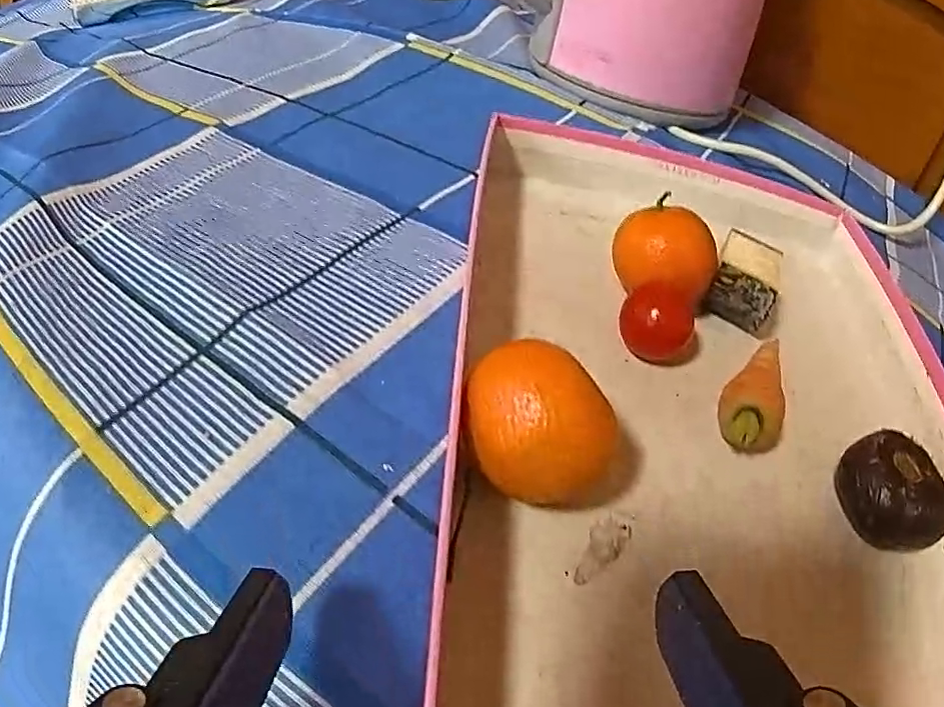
Q1. Between the orange fruit located at x=540, y=425 and the tomato located at x=657, y=313, which is wider in real life?
A1. The orange fruit

Q2. Which direction in the image, down or up, should the tomato located at x=657, y=313 be moved toward the orange fruit located at x=540, y=425?
A2. Down

